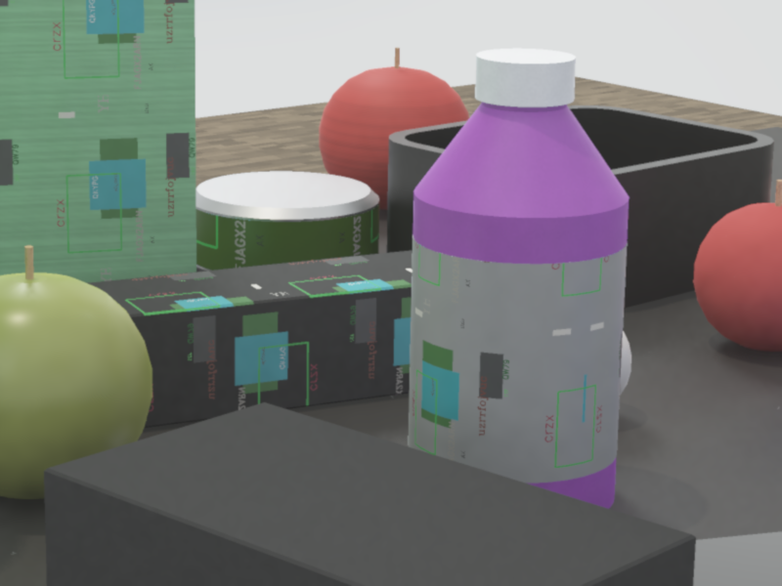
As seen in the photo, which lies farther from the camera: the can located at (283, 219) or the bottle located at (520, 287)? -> the can
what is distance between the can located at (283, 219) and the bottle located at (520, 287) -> 29.5 cm
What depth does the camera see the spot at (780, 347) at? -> 83.1 cm
